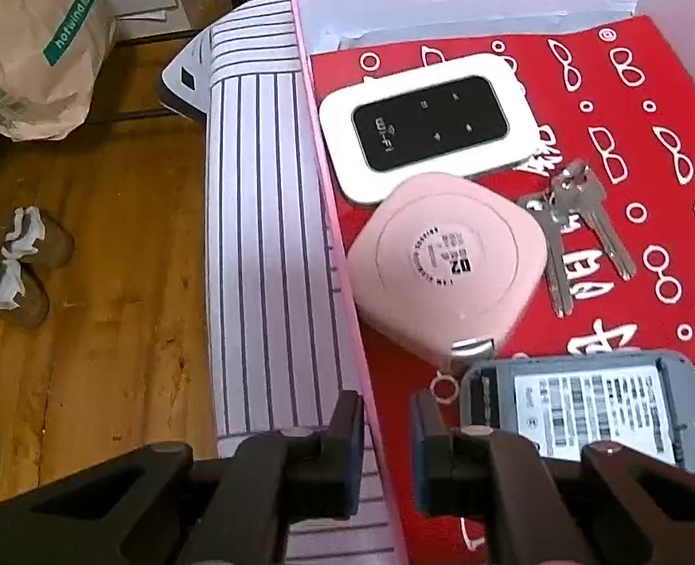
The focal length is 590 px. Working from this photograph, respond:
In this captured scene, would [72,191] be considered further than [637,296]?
Yes

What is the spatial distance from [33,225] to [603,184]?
42.21 inches

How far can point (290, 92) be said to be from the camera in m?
0.317

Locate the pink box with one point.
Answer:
(368, 380)

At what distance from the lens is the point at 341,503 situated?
0.101m

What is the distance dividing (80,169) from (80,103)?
22.9cm

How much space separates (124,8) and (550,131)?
120.8 centimetres

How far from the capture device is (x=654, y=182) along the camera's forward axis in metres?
0.256

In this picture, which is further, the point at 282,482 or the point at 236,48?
the point at 236,48

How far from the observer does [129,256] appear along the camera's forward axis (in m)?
1.061

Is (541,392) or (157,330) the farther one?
(157,330)

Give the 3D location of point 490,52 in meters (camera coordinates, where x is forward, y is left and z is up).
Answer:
(0.296, -0.076, 0.123)

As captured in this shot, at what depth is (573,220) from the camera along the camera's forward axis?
260mm

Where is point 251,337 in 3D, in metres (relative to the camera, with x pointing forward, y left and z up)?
(0.264, 0.043, -0.025)

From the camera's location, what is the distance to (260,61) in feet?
1.080

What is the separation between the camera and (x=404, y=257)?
0.235 m

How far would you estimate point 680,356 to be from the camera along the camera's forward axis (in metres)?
0.214

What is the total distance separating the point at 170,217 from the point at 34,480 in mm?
547
